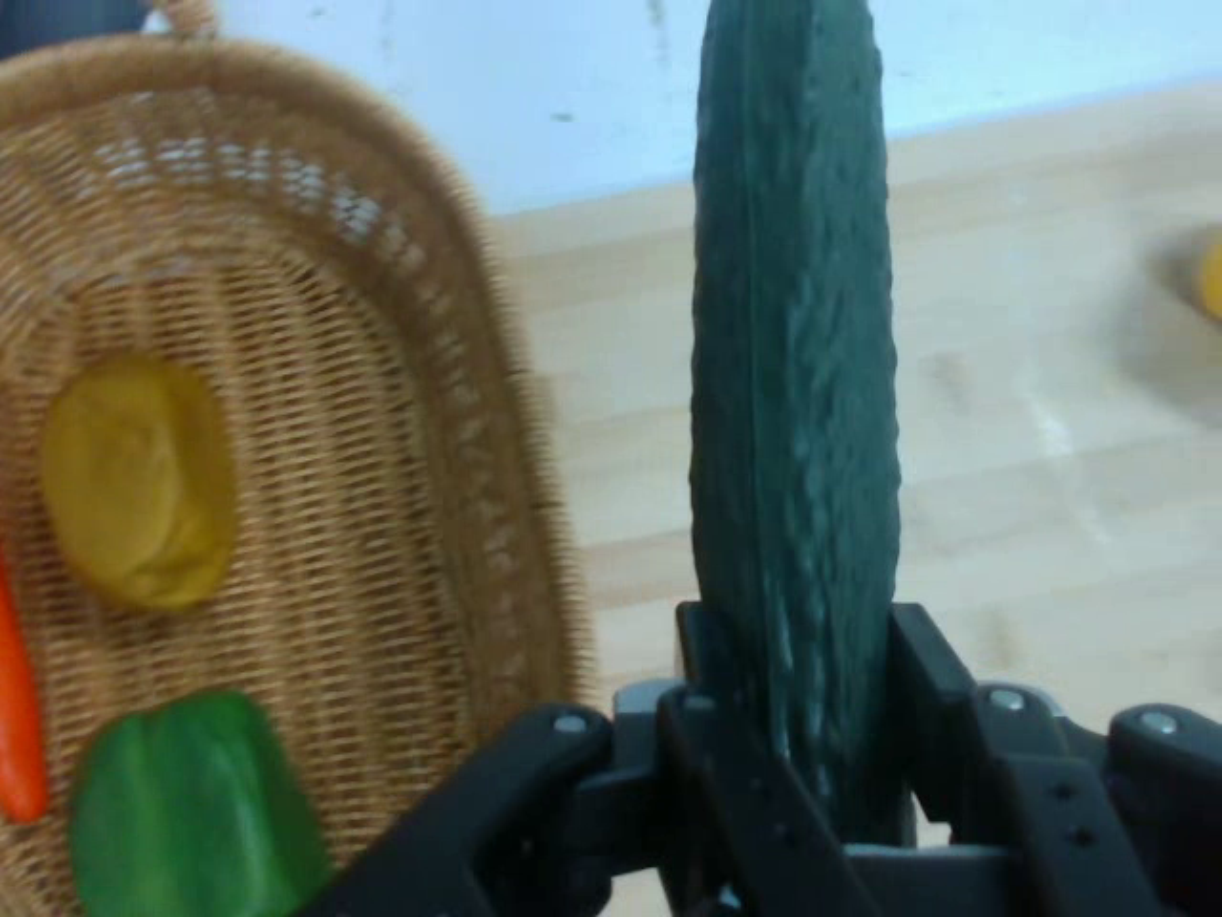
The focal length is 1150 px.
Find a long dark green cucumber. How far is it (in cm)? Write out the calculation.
Pixel: (793, 381)
Endpoints: (692, 415), (896, 415)
Span in the image = 896 - 692 = 204 px
Physical span ~ 3.0 cm
Distance = focal length * physical span / span in the image = 1150 * 3.0 / 204 = 16.9 cm
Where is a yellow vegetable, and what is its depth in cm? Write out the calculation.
Pixel: (140, 480)
Endpoints: (132, 356), (143, 608)
Span in the image = sqrt((143 - 132)**2 + (608 - 356)**2) = 252 px
Physical span ~ 8.4 cm
Distance = focal length * physical span / span in the image = 1150 * 8.4 / 252 = 38.3 cm
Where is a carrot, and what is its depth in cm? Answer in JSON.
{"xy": [21, 717], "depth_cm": 38.7}
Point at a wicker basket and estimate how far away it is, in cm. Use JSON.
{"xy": [401, 381], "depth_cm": 43.2}
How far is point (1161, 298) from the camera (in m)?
0.442
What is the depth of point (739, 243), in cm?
16.2
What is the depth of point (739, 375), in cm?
16.0
